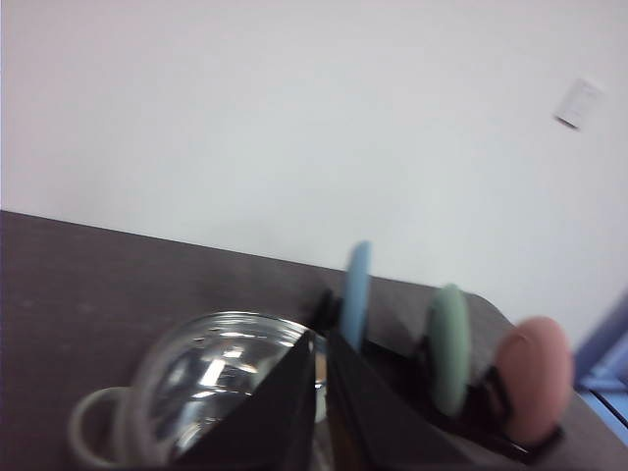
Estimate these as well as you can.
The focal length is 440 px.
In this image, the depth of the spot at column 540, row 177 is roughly one hundred seven centimetres.
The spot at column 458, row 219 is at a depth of one hundred five centimetres.
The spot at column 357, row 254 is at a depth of sixty-four centimetres.
